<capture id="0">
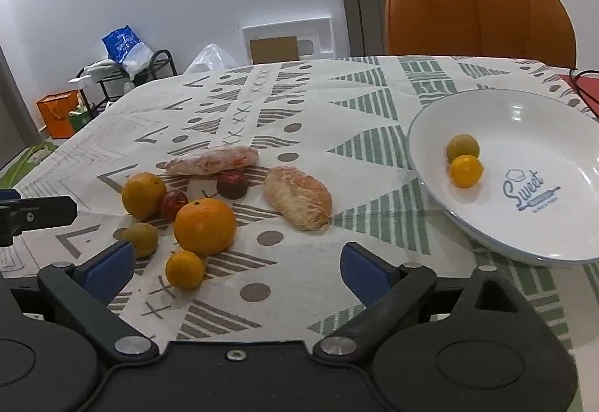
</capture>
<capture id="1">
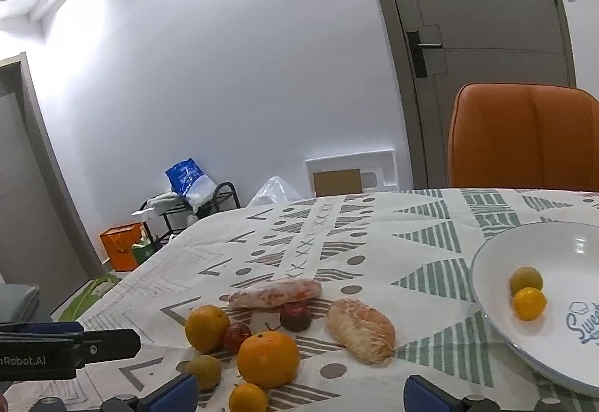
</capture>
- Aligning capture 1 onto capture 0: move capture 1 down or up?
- Up
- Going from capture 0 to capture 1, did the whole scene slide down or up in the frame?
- Down
